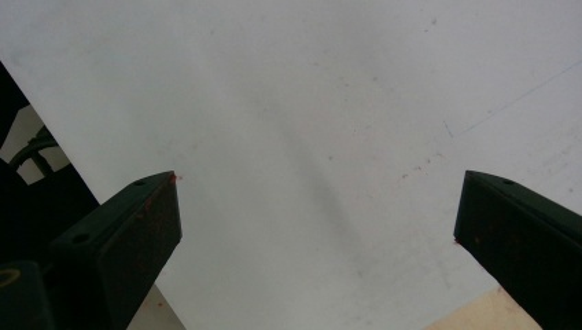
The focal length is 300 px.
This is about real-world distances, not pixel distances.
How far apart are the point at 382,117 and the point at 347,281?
12.1 centimetres

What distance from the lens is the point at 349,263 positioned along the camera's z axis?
0.218m

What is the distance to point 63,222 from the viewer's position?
0.361 meters

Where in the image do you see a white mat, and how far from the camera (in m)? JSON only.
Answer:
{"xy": [309, 103], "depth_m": 0.205}

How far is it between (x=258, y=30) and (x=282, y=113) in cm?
5.7

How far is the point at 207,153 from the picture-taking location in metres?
0.210

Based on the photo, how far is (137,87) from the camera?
20.6cm

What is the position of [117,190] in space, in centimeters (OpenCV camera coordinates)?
(-12.5, 1.9, 21.4)

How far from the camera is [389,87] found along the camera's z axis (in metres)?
0.203

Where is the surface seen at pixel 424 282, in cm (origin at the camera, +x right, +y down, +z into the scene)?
(9.9, 8.7, 21.8)

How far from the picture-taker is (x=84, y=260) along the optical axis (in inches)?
2.24

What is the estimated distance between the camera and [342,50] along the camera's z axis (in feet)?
0.658

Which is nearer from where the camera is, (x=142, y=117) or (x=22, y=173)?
(x=142, y=117)

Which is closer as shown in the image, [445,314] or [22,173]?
[445,314]

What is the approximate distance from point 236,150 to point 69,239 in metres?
0.153

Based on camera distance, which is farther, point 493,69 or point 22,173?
point 22,173

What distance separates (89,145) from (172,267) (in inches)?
4.17

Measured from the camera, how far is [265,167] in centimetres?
21.1
